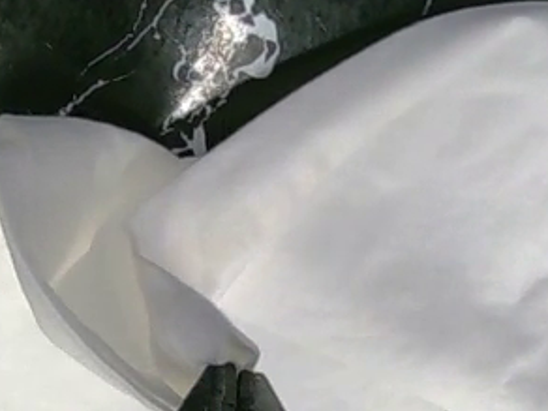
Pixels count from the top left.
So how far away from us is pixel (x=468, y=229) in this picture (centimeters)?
24cm.
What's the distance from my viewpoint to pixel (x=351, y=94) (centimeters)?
20cm.
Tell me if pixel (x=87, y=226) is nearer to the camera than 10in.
Yes.
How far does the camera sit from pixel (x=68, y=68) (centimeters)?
20cm.
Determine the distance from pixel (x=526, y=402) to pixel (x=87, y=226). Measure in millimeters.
163mm.
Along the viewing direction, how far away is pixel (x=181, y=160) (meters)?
0.21m.
